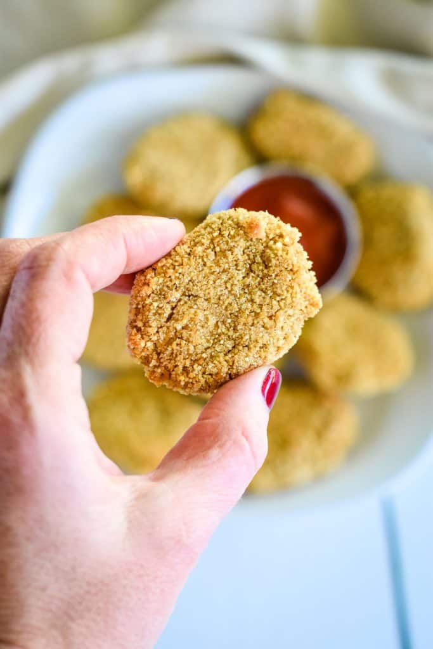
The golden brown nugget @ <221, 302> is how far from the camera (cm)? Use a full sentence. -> The camera is separated from the golden brown nugget @ <221, 302> by 27.8 cm.
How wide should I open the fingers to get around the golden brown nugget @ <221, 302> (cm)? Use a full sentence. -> The real width of the golden brown nugget @ <221, 302> is roughly 5.6 cm.
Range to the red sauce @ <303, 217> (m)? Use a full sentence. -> The depth of the red sauce @ <303, 217> is 0.397 m.
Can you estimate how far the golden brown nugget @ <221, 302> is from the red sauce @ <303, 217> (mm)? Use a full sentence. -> The golden brown nugget @ <221, 302> lies at a distance from the red sauce @ <303, 217> of about 128 mm.
